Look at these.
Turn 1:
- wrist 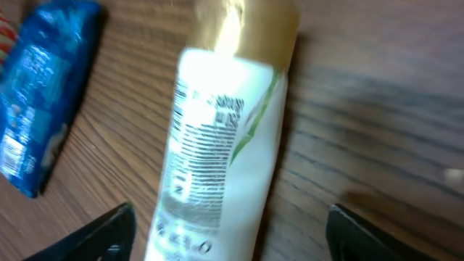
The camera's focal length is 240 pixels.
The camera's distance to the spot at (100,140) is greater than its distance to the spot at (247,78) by 10 cm.
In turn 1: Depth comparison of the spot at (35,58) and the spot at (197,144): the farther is the spot at (35,58).
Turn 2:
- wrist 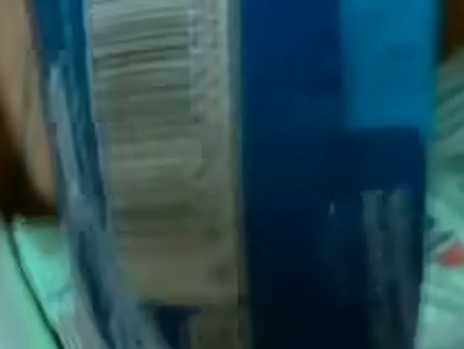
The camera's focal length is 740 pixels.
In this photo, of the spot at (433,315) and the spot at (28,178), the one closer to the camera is the spot at (433,315).
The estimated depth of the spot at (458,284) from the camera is 11 cm.
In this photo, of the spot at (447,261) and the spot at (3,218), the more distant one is the spot at (3,218).
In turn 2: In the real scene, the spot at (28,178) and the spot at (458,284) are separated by 8 cm, point to point.
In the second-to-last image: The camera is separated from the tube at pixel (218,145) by 9 cm.
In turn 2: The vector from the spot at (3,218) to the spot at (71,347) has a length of 3 cm.
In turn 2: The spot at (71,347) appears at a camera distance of 14 cm.
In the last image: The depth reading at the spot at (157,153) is 9 cm.
